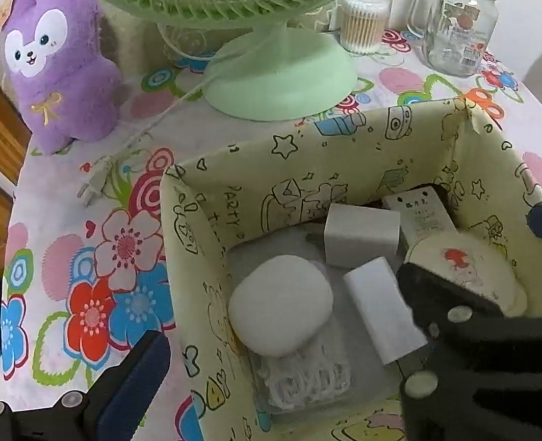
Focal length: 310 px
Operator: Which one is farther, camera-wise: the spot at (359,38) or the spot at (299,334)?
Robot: The spot at (359,38)
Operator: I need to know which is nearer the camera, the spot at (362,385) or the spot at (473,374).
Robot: The spot at (473,374)
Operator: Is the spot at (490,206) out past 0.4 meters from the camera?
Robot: No
